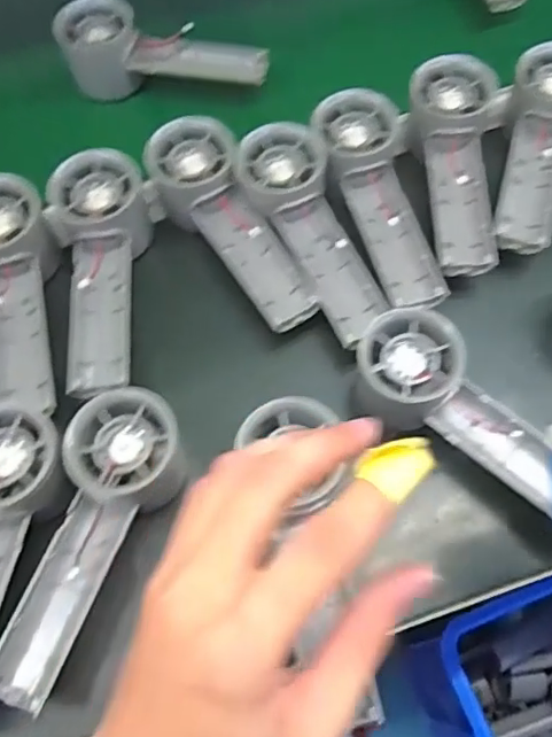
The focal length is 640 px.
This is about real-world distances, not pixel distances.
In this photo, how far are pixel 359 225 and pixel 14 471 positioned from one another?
0.255 meters

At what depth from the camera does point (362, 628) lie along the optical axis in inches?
8.31

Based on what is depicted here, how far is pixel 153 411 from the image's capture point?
0.354 metres

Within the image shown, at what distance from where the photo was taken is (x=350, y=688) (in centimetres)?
20.8

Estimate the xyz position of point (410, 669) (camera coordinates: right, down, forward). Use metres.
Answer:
(0.204, 0.455, 0.991)

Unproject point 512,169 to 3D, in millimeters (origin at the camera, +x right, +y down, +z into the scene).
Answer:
(162, -136, 432)

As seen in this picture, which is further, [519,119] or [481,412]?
[519,119]

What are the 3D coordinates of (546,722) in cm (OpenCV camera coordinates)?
(33.6, 43.8, 80.9)

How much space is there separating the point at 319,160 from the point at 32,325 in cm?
21.2

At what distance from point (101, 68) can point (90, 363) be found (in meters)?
0.255

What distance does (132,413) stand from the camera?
0.359m

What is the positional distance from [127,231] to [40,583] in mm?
215

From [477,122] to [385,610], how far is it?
344 millimetres

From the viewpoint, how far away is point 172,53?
0.503 m

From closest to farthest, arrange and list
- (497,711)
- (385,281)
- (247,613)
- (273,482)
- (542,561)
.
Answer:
(247,613)
(273,482)
(542,561)
(385,281)
(497,711)

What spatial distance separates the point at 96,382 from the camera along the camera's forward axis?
0.390 m

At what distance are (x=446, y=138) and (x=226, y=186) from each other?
15.7 cm

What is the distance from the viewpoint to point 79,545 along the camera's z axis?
0.348 metres

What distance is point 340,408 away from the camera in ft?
1.362

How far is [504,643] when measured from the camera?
0.778 m

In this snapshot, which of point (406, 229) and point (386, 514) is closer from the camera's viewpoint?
point (386, 514)

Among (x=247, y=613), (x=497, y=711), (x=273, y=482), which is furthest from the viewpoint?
(x=497, y=711)
